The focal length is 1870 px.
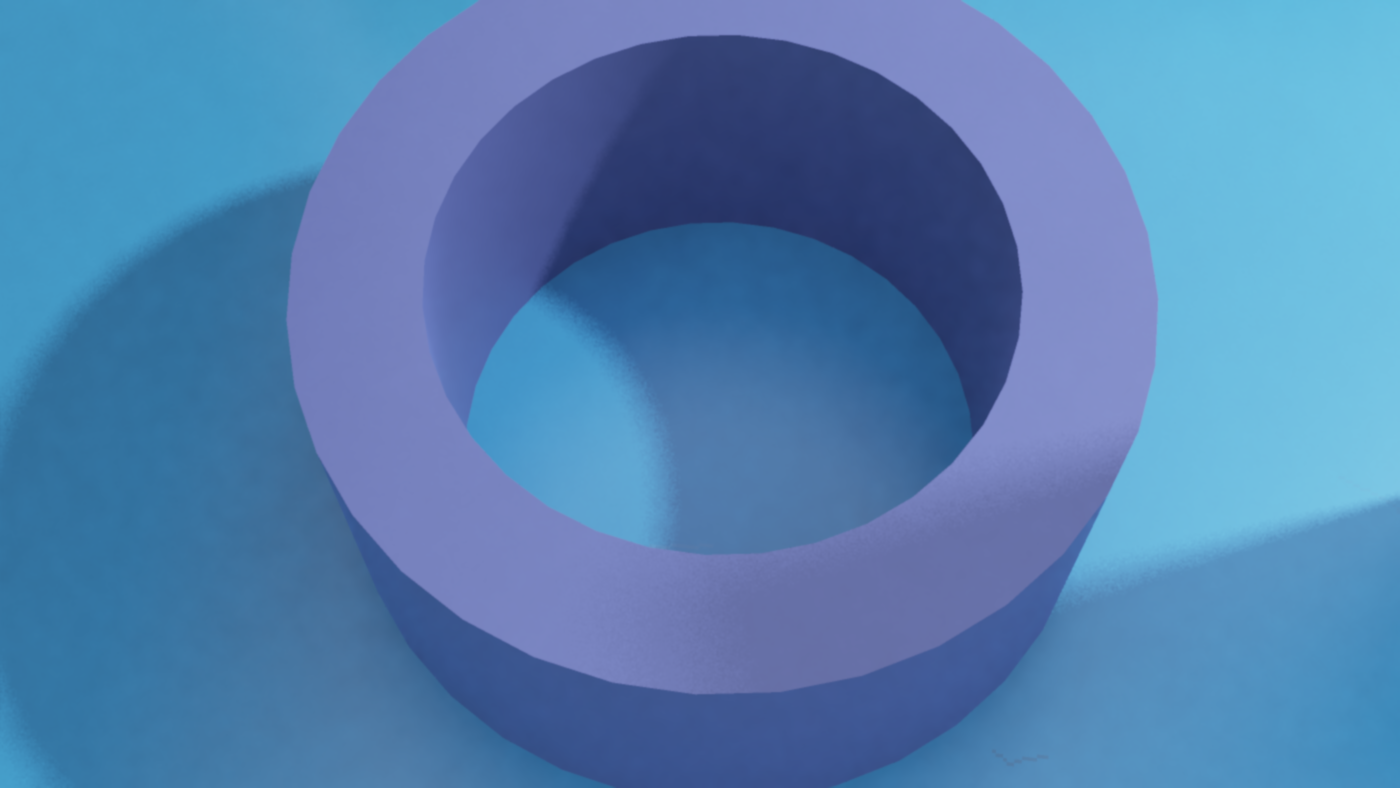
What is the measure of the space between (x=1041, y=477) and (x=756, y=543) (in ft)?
0.194

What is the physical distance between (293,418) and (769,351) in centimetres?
7.3

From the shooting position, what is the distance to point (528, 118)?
0.831ft

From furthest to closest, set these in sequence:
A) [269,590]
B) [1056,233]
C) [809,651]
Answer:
[269,590] → [1056,233] → [809,651]

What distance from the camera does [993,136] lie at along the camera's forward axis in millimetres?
246

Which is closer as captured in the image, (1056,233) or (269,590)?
(1056,233)

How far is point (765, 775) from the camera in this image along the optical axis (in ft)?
0.800

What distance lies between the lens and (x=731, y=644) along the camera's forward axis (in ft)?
0.705

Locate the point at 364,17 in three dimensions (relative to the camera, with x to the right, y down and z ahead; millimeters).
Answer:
(-57, -64, 315)

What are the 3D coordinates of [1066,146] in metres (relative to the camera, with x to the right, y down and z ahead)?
(0.048, -0.033, 0.246)

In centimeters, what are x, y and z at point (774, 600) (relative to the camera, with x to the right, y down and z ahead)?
(0.9, 2.4, 21.7)

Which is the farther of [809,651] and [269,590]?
[269,590]

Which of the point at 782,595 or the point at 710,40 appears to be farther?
the point at 710,40

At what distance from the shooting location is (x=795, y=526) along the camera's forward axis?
27.3 cm

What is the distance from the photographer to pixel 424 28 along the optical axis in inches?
12.37

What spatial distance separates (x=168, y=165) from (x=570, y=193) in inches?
2.83

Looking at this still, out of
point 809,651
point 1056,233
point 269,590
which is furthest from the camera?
point 269,590

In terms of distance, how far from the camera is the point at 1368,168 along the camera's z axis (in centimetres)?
30.1

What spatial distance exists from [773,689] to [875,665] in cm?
1.2

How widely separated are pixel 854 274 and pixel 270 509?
0.096m

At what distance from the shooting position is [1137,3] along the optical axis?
0.316 m

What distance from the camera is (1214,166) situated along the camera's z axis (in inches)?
11.87

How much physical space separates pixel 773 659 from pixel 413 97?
91 millimetres
